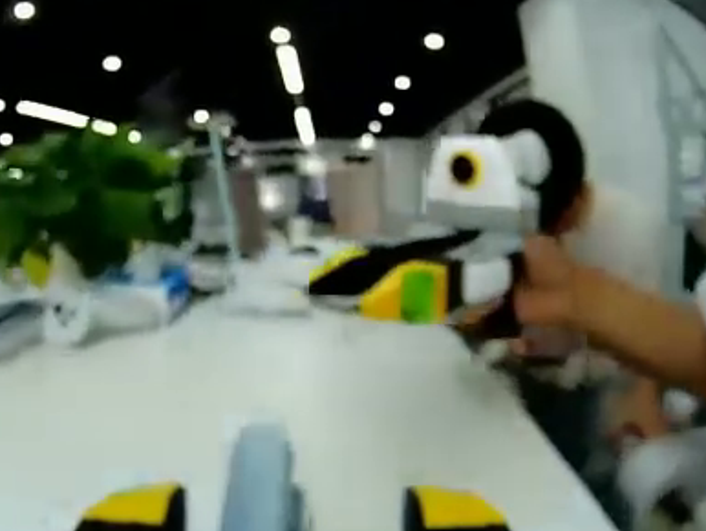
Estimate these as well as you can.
Hey, which is nearer the camera, the point at column 267, row 145 or the green plant at column 72, row 195? -> The green plant at column 72, row 195
Give me the range from the camera to the blue-grey punch at column 258, row 530. -> Approximately 4 in
Say the depth of the point at column 322, row 189. -> Approximately 251 in
What's the range from the camera to the point at column 352, row 530? -> Approximately 6 in
I want to know how far the point at column 425, row 400 is from the camera. -> Approximately 10 in
Compute the depth of the point at column 171, row 96 in camera coordinates. -> Approximately 62 in
Give the 3D distance separating the point at column 267, row 145 and the blue-grey punch at column 258, row 530. -> Approximately 255 in
How far from the camera would you say the point at column 600, row 110 is? -> Approximately 73 in
